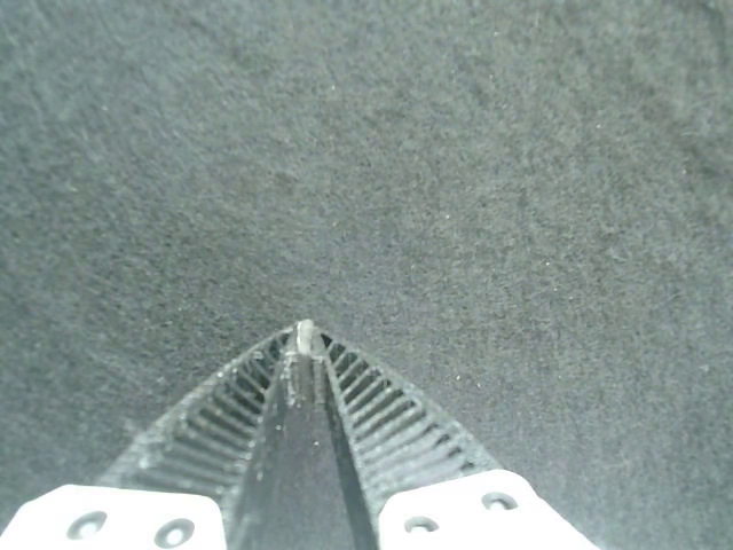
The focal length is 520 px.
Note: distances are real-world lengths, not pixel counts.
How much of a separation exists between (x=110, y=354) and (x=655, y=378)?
0.173 metres

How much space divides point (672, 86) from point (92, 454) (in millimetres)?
223

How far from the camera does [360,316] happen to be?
0.164 metres

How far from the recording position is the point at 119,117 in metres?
0.165

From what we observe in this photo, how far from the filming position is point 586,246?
17.3 cm

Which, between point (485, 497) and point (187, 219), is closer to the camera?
point (485, 497)

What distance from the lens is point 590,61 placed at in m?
0.181

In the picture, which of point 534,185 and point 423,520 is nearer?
point 423,520

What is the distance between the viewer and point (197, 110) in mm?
167

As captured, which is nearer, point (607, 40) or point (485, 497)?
point (485, 497)

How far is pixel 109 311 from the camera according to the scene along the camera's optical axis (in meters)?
0.158

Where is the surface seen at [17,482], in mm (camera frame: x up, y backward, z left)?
(-59, -149, 101)

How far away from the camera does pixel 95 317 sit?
157 millimetres

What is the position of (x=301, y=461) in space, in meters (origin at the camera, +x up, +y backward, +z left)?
(-0.052, -0.149, 0.018)

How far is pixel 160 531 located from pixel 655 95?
19.5 cm

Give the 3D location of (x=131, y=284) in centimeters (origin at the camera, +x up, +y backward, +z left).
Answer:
(-0.2, -15.9, 7.2)

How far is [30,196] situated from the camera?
0.161m

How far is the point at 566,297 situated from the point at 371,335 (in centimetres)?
6.6

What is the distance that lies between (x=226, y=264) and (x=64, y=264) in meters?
0.048

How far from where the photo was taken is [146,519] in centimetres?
7.0

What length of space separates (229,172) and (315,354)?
0.074m
